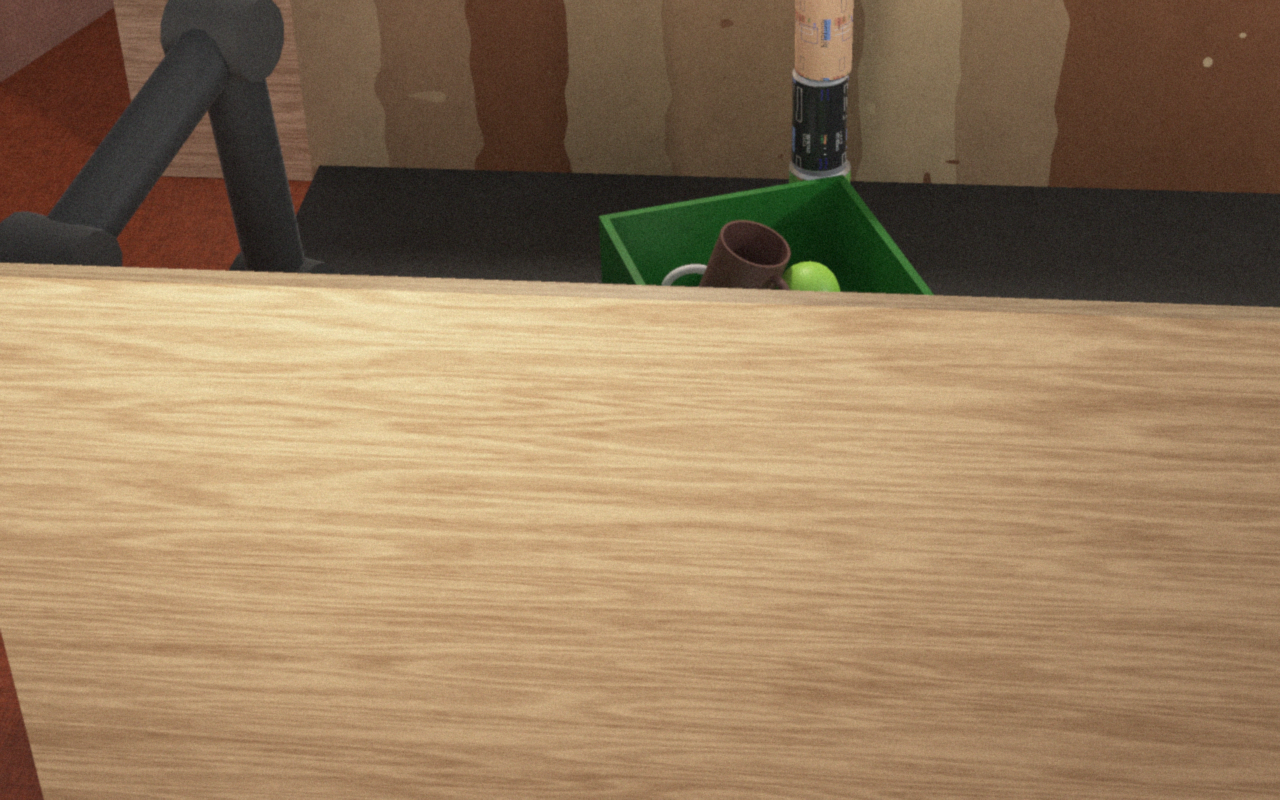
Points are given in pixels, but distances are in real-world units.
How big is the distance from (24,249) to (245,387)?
297mm

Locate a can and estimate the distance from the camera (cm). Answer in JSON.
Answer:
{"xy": [819, 124], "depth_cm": 261.2}

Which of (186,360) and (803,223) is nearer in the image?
(186,360)

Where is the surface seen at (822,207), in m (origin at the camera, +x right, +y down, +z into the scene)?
(0.217, -0.228, 2.636)

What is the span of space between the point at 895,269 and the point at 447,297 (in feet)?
2.966

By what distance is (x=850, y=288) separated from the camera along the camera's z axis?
8.667 ft

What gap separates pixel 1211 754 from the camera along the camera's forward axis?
1875 millimetres

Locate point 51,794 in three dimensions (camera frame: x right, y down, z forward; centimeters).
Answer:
(-54.6, 36.6, 206.1)

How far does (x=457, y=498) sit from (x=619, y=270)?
75.3cm

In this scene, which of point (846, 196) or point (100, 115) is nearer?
point (846, 196)

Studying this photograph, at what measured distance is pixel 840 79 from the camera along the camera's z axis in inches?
101.79

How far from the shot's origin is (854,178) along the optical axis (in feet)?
9.370

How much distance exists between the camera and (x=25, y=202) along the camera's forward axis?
4356 millimetres

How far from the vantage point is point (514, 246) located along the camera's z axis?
2.748m

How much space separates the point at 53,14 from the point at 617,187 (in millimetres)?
2463

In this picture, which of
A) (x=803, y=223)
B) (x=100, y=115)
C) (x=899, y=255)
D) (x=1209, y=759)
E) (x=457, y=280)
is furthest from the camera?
(x=100, y=115)

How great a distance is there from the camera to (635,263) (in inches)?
102.57

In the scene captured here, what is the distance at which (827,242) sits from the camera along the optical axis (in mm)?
2666
